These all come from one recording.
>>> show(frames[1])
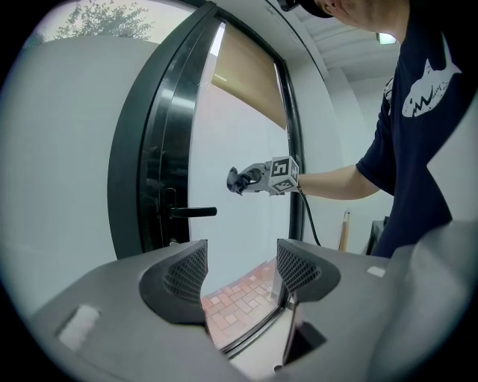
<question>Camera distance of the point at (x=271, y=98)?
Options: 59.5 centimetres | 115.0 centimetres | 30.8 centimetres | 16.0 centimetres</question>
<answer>59.5 centimetres</answer>
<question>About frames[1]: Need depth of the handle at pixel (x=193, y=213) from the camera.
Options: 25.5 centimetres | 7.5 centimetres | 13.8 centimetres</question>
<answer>25.5 centimetres</answer>
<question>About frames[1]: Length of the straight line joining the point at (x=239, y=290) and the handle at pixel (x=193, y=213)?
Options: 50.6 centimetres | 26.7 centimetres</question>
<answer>50.6 centimetres</answer>
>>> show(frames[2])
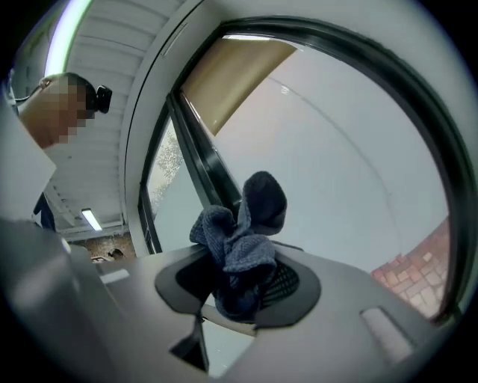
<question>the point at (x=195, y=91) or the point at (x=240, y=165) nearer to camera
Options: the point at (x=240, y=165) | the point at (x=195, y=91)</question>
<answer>the point at (x=240, y=165)</answer>
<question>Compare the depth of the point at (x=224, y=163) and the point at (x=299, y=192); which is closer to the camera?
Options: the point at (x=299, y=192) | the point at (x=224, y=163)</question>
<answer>the point at (x=299, y=192)</answer>
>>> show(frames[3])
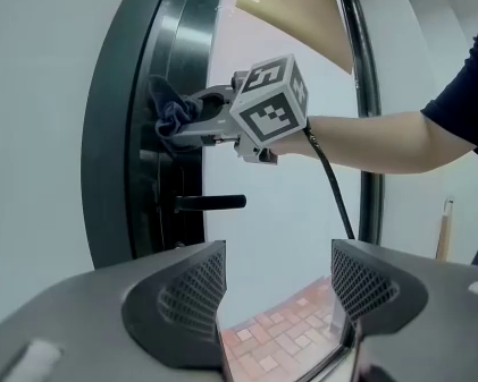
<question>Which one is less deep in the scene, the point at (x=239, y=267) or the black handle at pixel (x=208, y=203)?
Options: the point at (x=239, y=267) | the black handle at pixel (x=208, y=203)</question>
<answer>the black handle at pixel (x=208, y=203)</answer>
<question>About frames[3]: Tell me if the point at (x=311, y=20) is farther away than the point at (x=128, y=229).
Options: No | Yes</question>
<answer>Yes</answer>
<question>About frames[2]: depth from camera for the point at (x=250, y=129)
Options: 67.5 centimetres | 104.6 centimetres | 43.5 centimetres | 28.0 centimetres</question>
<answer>43.5 centimetres</answer>
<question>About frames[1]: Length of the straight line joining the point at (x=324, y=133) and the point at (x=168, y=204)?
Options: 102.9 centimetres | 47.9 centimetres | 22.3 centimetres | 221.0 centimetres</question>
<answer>102.9 centimetres</answer>
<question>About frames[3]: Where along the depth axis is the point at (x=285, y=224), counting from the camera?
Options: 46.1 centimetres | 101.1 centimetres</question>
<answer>46.1 centimetres</answer>
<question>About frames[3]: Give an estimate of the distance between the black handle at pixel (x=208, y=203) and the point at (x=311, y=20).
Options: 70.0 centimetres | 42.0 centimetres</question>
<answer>70.0 centimetres</answer>
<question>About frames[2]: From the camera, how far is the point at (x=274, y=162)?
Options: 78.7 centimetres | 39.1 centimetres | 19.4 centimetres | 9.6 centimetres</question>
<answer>39.1 centimetres</answer>
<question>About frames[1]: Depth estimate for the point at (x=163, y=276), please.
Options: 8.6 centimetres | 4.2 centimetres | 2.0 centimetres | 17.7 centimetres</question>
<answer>4.2 centimetres</answer>
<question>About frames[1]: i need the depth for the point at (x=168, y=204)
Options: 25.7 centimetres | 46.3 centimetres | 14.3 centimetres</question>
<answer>25.7 centimetres</answer>
